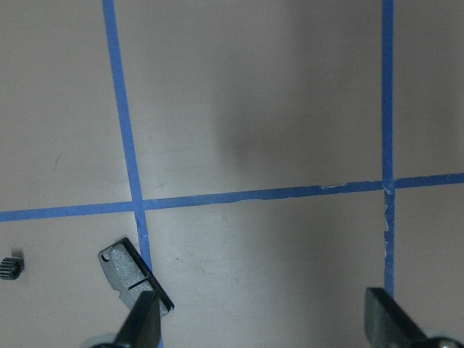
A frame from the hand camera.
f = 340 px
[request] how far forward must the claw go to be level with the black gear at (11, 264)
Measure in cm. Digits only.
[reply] 16.6
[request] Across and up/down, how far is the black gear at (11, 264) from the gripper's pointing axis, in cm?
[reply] left by 23.2, down by 4.9
